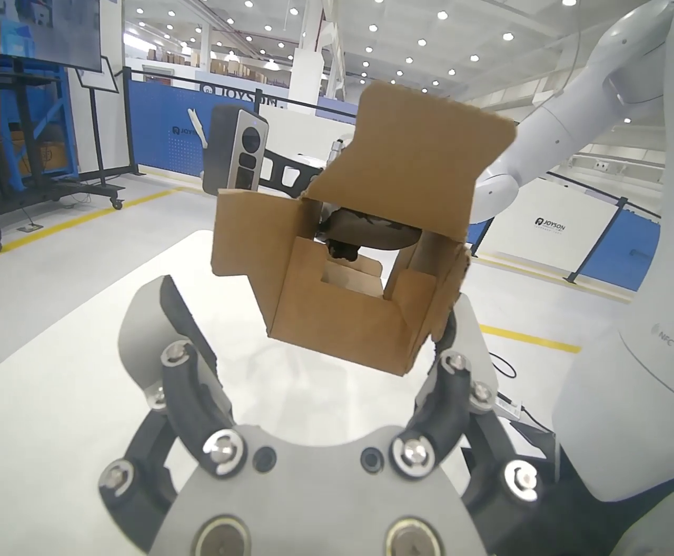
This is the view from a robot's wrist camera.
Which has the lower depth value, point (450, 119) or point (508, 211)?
Point (450, 119)
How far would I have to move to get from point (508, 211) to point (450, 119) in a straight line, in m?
3.789 m
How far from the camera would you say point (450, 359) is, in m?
0.082 m
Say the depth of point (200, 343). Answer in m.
0.091 m
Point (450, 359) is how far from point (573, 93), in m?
0.469 m
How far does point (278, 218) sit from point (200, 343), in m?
0.059 m
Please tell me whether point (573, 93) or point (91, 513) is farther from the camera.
Point (573, 93)
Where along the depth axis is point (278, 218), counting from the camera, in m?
0.110 m
